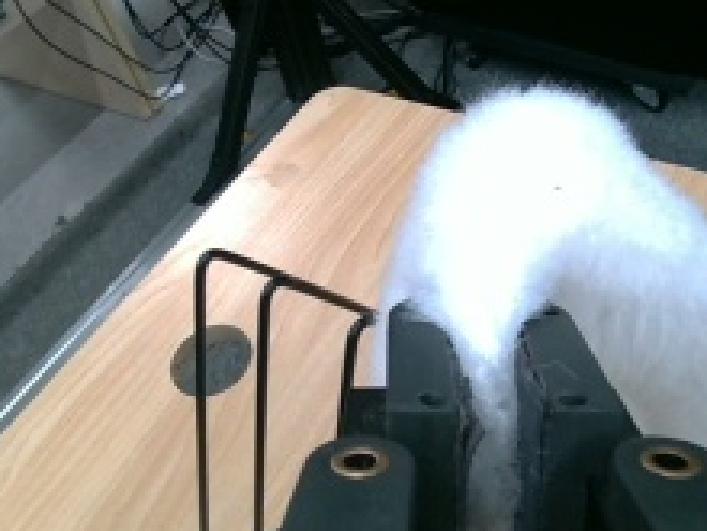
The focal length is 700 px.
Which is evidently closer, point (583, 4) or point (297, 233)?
point (297, 233)

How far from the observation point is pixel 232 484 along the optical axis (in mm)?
356

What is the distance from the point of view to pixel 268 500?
0.346 metres

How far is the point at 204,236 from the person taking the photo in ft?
1.570

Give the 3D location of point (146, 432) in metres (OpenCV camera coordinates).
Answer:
(-0.114, 0.093, 0.388)

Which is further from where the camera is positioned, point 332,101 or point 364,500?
point 332,101

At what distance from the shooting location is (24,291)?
1.329 metres

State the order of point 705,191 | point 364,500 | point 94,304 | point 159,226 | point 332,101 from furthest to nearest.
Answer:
point 159,226, point 94,304, point 332,101, point 705,191, point 364,500

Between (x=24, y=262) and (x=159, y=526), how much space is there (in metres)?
1.167

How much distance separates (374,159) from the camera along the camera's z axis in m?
0.494

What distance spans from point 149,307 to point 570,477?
1.317 feet

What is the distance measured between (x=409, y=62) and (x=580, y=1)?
42.8 cm

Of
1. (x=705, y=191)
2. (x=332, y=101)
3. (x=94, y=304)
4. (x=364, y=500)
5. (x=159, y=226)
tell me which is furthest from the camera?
(x=159, y=226)

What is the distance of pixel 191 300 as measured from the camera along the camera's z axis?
0.443 m

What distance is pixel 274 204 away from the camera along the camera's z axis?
0.485 meters

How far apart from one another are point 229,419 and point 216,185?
1.053 metres

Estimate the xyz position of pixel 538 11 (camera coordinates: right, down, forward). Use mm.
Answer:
(367, -501, 1386)

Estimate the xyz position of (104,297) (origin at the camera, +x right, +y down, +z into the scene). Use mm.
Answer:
(-446, 59, 1281)

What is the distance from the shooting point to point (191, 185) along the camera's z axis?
4.728 ft

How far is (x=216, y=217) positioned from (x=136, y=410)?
14.9 centimetres

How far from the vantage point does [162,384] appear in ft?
1.333

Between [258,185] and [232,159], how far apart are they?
910 millimetres
